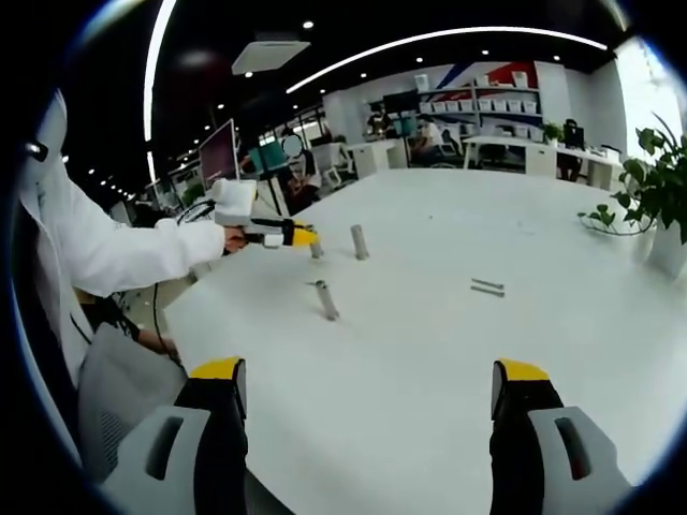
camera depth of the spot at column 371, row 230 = 0.542 metres
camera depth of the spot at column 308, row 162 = 2.446 metres
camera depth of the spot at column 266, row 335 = 0.312 metres
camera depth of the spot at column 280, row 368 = 0.256 metres
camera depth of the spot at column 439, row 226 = 0.485 metres
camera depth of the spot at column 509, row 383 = 0.071 metres
